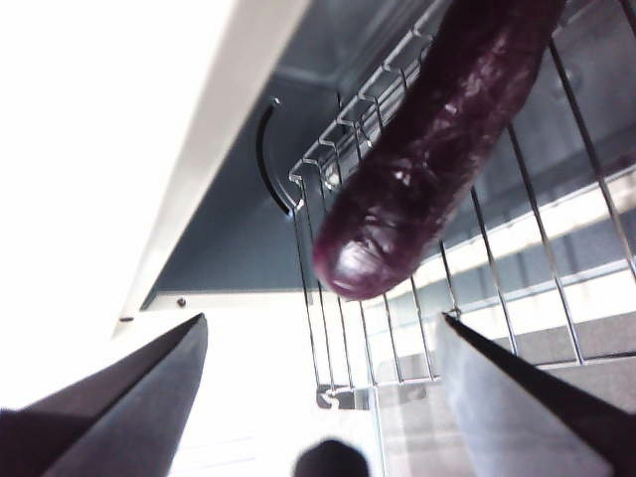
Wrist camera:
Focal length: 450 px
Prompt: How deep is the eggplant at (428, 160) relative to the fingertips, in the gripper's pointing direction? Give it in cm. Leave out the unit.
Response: 2.7

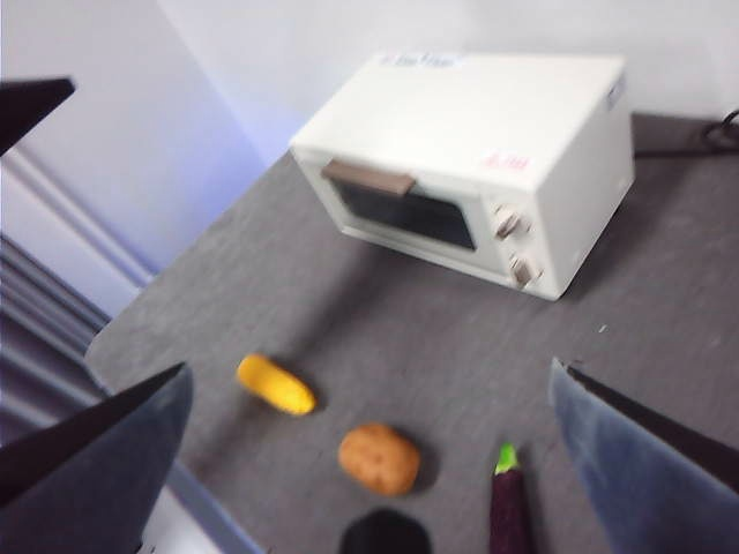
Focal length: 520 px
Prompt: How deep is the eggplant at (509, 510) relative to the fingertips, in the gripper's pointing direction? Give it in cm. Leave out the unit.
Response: 24.7

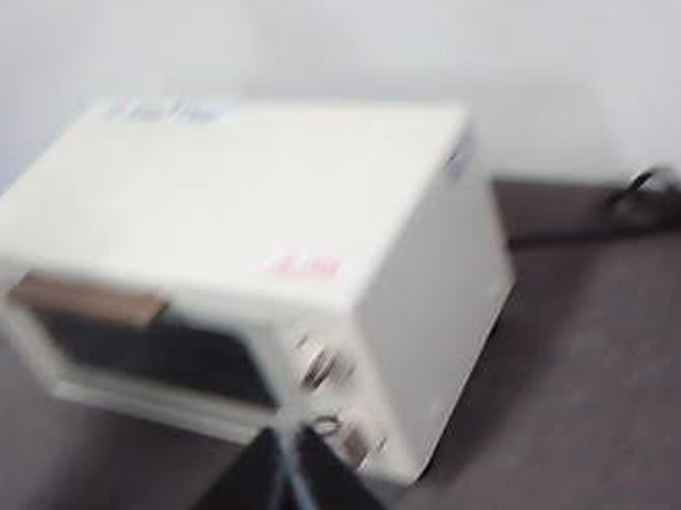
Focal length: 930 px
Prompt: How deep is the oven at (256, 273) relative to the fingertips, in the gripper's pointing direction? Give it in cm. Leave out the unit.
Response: 42.4

